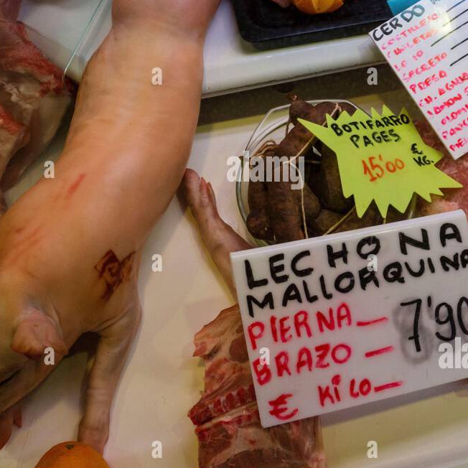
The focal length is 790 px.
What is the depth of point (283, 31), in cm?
92.9
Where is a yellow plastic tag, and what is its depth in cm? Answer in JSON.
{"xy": [382, 158], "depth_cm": 80.0}
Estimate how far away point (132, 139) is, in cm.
75.8
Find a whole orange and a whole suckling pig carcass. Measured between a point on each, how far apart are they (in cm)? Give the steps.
Whole orange: at (72, 465), depth ≈ 67.7 cm
Whole suckling pig carcass: at (91, 192), depth ≈ 71.4 cm
Difference in the image plane ≈ 23.6 cm
Depth difference = 71.4 − 67.7 = 3.7 cm
Straight-line distance = √(difference in the image plane² + depth difference²) = √(23.6² + 3.7²) = 23.9 cm
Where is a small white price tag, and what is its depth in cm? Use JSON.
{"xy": [364, 317], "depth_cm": 71.6}
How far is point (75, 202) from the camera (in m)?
0.704
